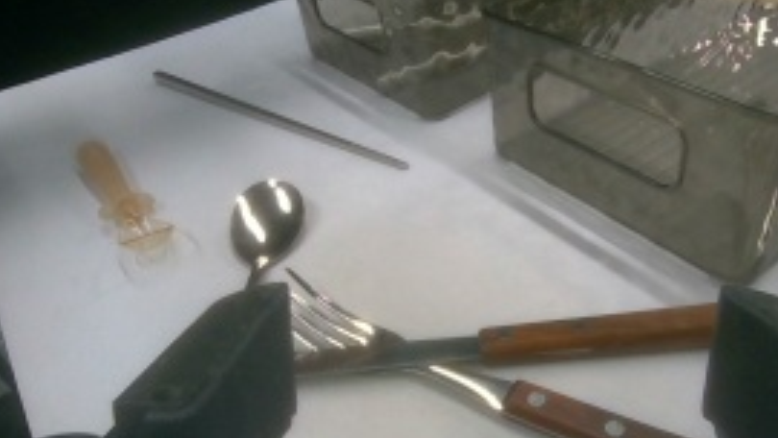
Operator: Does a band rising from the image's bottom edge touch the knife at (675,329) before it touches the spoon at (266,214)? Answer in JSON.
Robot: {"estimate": "yes"}
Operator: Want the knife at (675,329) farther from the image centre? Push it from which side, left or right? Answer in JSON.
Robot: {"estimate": "left"}
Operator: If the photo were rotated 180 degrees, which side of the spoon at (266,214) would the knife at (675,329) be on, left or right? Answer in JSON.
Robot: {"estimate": "left"}
